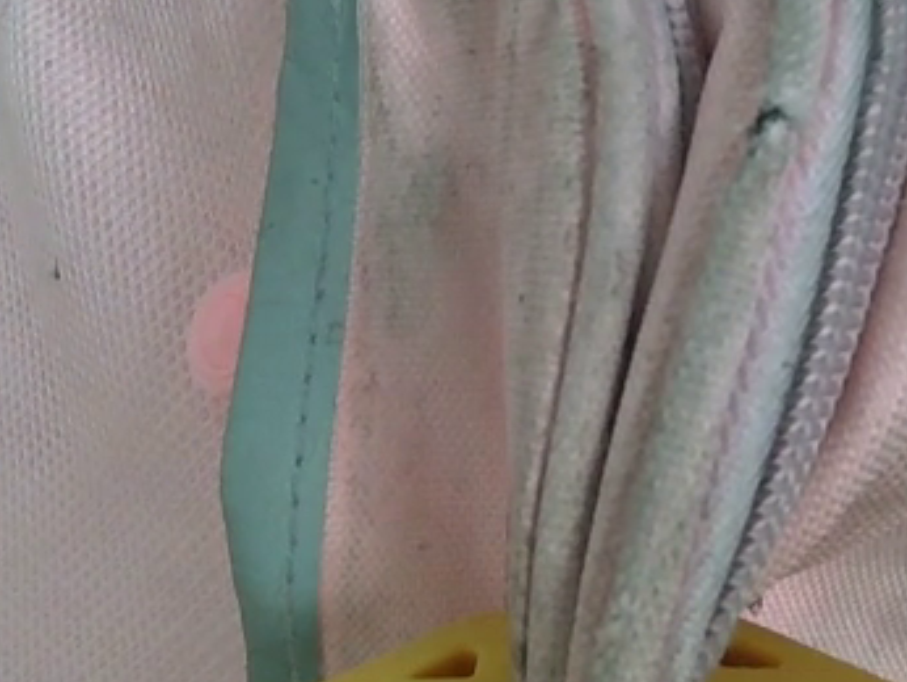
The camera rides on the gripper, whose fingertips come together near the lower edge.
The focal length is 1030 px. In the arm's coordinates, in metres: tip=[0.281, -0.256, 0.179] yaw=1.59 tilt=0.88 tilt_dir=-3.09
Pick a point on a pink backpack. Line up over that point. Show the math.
Pink backpack: at (627, 184)
Where the gripper would land: (601, 672)
Offset right in the image: about 0.004 m
Offset up in the image: about 0.031 m
Image right, in the arm's axes = (cos(yaw), sin(yaw)) = (cos(1.59), sin(1.59)) = (-0.019, 1.000)
Image up, in the arm's axes = (-sin(yaw), cos(yaw)) = (-1.000, -0.019)
Move = offset right * image right + offset up * image up = 0.004 * (-0.019, 1.000) + 0.031 * (-1.000, -0.019) = (-0.031, 0.003) m
Target = tip + move = (0.281, -0.256) + (-0.031, 0.003) = (0.250, -0.253) m
Distance to move = sqrt((-0.031)^2 + 0.003^2) = 0.031 m
Lined up before moving (within 0.02 m)? 0.031 >= 0.02, so no
